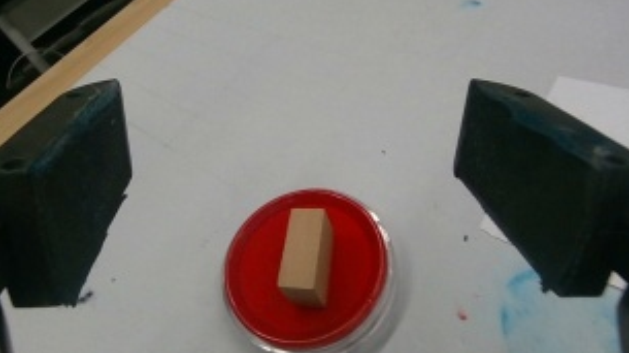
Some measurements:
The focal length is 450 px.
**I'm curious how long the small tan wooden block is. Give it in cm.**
3.8 cm.

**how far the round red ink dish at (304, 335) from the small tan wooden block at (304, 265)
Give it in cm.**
3.1 cm.

